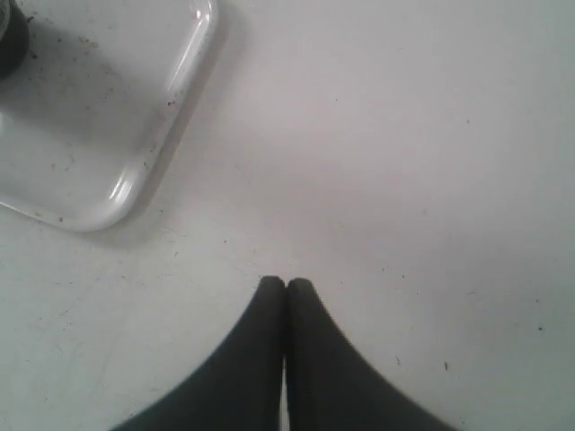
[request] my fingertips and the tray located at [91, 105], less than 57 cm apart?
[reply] yes
